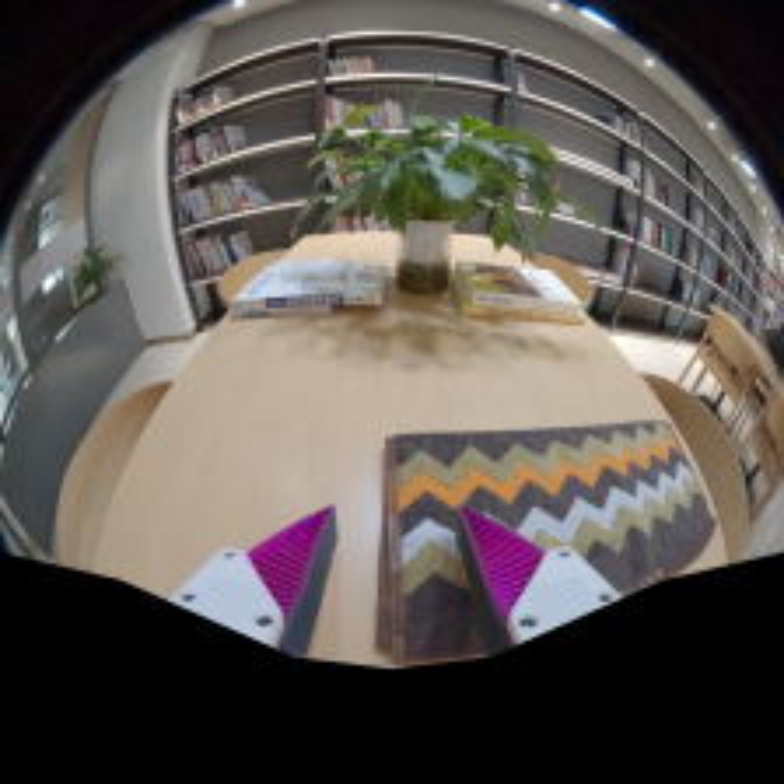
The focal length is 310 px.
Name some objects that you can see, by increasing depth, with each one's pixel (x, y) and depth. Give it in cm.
- zigzag patterned placemat: [624, 498], 19.6 cm
- green potted plant: [421, 180], 30.9 cm
- book: [463, 302], 46.0 cm
- book: [481, 285], 46.3 cm
- book: [316, 281], 48.8 cm
- wooden chair: [246, 271], 75.9 cm
- wooden chair: [561, 267], 81.2 cm

